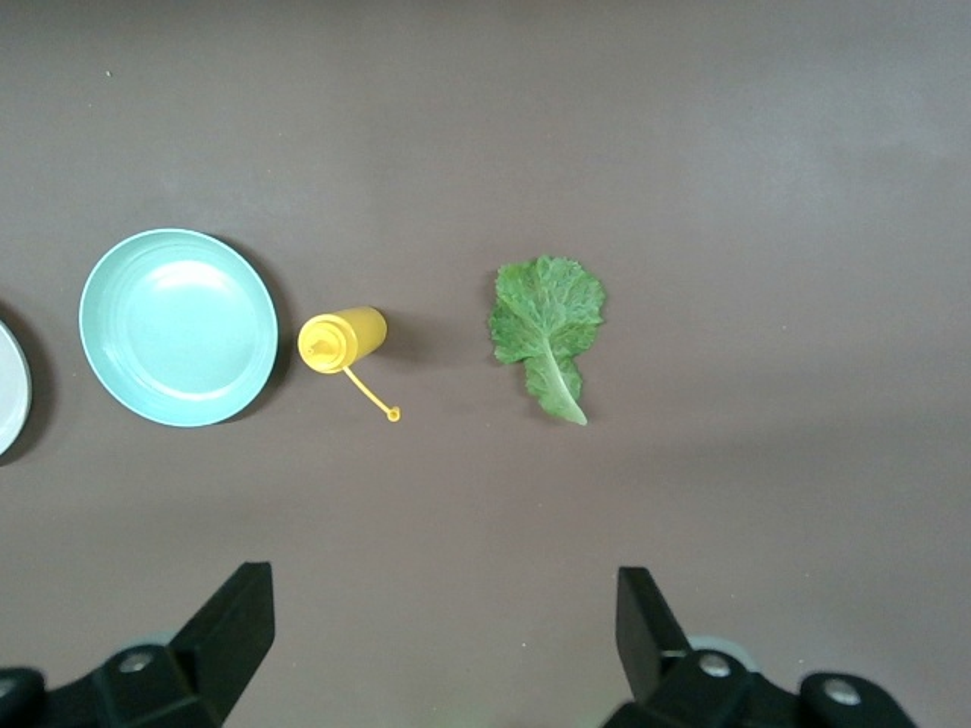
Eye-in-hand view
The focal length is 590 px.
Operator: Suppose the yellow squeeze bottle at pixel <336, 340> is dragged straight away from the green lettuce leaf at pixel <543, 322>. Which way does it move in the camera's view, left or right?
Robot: left
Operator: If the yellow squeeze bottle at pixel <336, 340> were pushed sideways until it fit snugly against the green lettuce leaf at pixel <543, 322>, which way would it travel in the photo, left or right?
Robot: right
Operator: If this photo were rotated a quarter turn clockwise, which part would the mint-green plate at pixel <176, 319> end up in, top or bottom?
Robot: top
